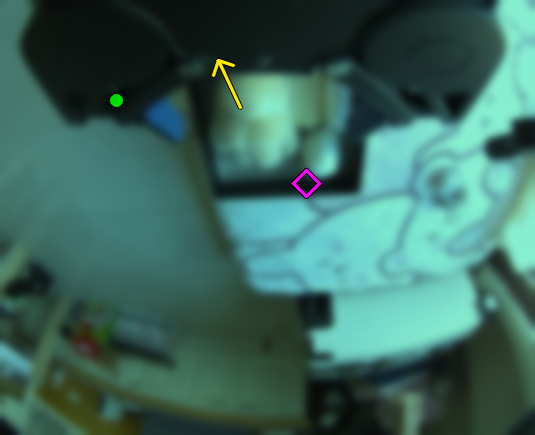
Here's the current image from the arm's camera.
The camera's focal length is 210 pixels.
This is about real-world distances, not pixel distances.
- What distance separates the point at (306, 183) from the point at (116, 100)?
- Estimated: 25.8 cm.
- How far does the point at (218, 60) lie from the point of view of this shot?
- About 5.2 cm from the camera.
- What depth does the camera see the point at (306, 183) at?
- Approximately 29.4 cm.
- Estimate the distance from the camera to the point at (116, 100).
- The camera is 6.9 cm from the point at (116, 100).
